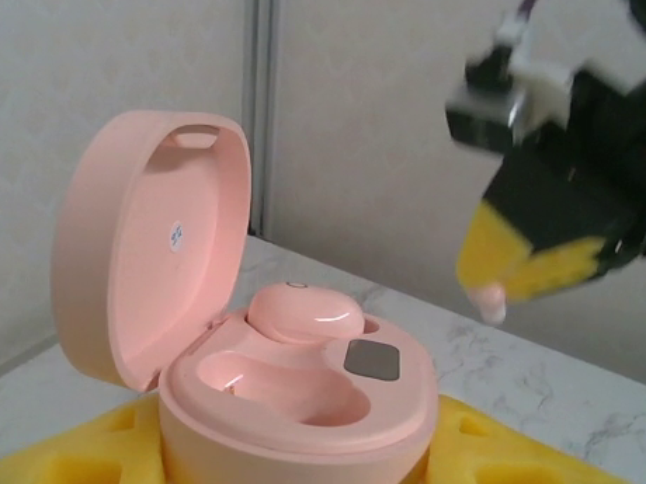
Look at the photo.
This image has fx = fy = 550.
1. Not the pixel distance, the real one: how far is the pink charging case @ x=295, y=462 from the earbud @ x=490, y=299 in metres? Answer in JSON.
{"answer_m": 0.229}
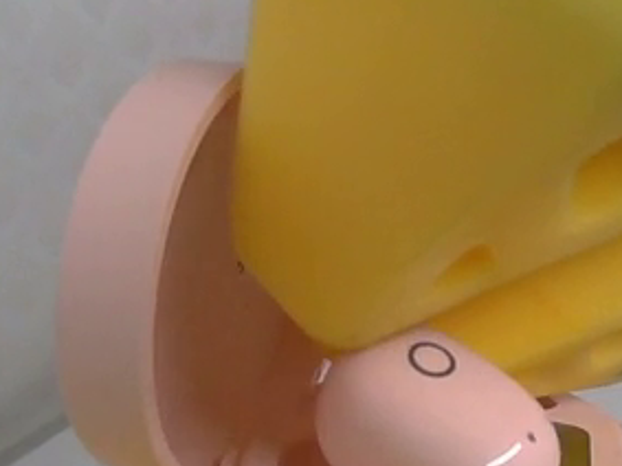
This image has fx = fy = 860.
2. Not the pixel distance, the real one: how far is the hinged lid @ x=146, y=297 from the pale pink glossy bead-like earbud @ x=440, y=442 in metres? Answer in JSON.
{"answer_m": 0.024}
